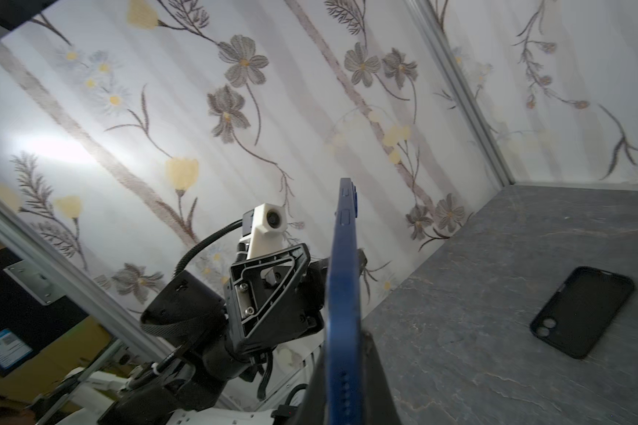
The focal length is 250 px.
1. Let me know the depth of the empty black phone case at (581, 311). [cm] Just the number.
38.5
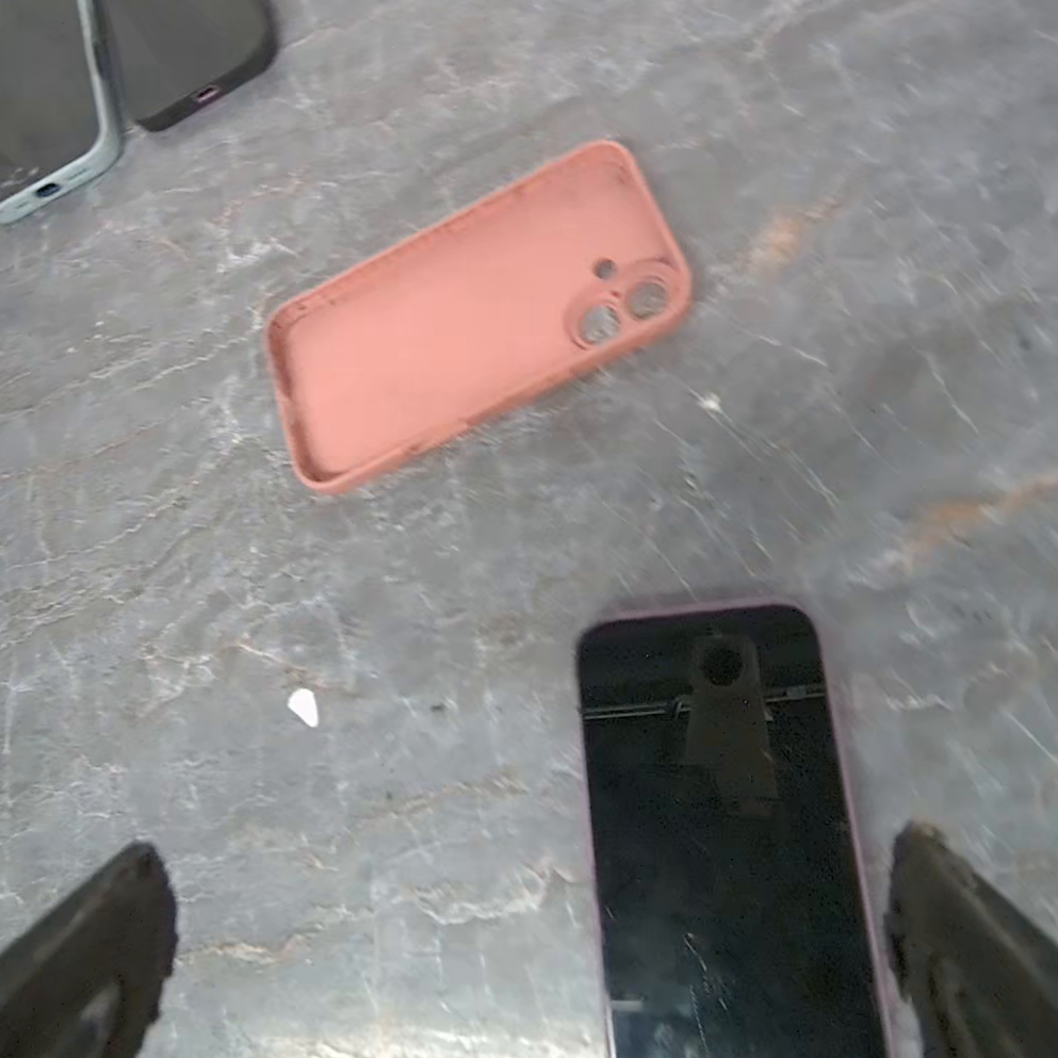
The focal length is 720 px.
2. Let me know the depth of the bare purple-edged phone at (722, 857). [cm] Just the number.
19.4
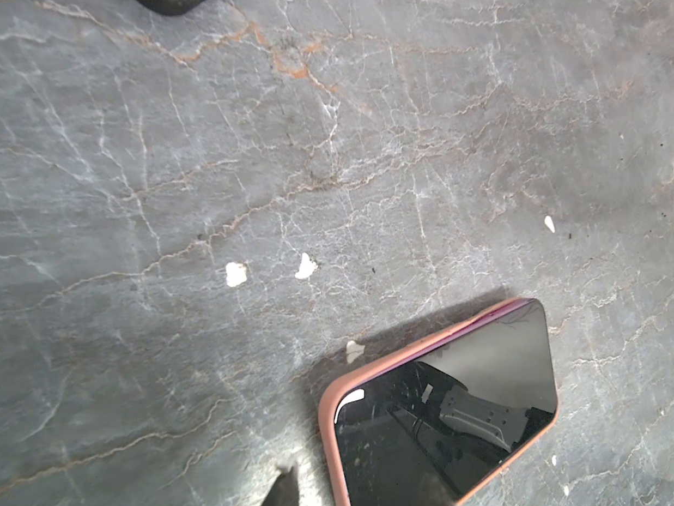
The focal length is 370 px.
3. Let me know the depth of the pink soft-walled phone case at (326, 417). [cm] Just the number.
14.1
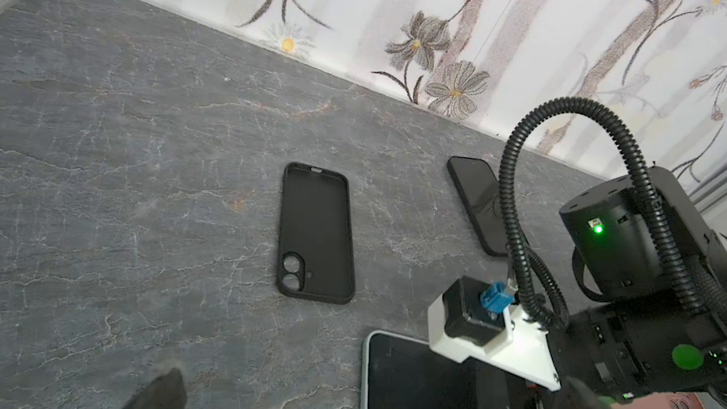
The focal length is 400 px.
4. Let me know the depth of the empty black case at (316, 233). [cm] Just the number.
40.7
